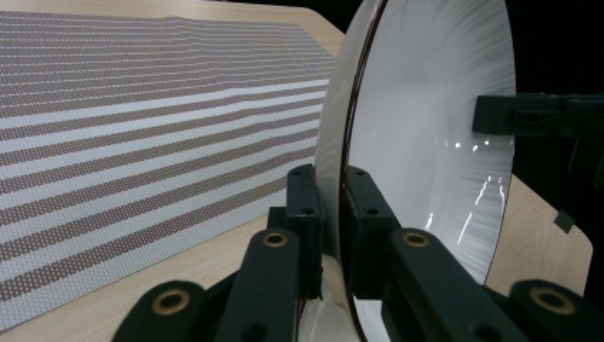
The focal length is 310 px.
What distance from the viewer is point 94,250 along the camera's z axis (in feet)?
0.606

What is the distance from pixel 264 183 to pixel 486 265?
174 millimetres

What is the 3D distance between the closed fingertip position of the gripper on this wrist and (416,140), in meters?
0.089

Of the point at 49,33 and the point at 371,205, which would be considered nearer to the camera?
the point at 371,205

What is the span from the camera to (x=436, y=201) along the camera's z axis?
0.613ft

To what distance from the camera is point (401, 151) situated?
17.1 cm

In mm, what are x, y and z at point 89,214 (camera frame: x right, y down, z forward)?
(-137, 28, 197)

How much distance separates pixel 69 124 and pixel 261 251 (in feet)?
0.809

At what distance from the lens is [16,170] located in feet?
0.653

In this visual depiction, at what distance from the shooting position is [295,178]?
0.324ft

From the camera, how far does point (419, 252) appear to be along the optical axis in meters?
0.065

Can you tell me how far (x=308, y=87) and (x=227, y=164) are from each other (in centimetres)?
18.7

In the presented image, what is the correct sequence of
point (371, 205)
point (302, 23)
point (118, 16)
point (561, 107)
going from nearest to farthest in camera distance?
1. point (371, 205)
2. point (561, 107)
3. point (118, 16)
4. point (302, 23)

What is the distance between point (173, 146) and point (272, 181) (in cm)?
8.9

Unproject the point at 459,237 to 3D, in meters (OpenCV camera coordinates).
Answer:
(0.098, 0.041, 0.191)

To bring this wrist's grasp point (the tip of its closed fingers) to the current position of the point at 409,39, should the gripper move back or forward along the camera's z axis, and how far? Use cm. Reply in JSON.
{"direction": "forward", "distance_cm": 3.0}

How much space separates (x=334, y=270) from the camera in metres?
0.086

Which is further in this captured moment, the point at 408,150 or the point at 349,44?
the point at 408,150

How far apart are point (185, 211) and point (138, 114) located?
10.8cm

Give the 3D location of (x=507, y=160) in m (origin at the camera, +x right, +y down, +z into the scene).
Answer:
(0.133, -0.007, 0.199)

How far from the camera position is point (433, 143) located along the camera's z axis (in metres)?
0.186

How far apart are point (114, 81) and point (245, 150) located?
137 millimetres

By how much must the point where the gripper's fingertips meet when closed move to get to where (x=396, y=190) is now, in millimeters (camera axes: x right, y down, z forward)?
(42, 3, 57)

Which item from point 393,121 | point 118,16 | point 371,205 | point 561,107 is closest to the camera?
point 371,205

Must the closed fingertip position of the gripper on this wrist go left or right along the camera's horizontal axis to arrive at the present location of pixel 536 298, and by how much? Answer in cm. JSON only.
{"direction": "right", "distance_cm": 3.3}

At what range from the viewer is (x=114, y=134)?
245mm
